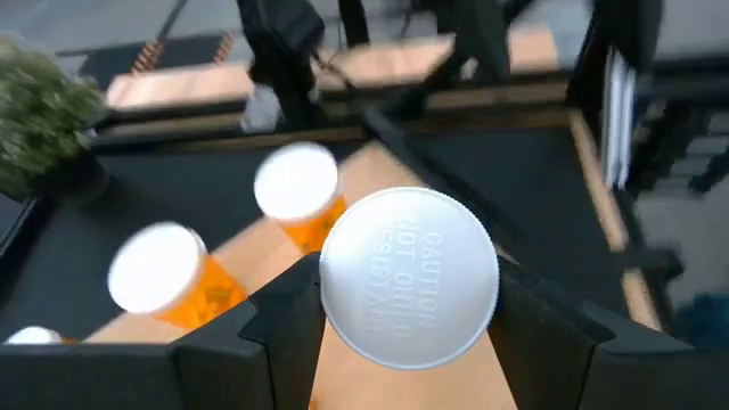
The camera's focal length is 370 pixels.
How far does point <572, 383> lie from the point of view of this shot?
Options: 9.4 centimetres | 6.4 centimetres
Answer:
6.4 centimetres
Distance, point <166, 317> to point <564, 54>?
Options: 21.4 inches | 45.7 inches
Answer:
21.4 inches
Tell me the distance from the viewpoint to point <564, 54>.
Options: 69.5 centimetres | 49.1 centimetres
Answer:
49.1 centimetres
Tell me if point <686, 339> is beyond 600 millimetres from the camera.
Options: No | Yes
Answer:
No
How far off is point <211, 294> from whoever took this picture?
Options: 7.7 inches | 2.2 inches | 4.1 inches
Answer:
7.7 inches
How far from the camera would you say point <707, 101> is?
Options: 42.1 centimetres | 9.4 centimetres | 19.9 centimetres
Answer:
42.1 centimetres
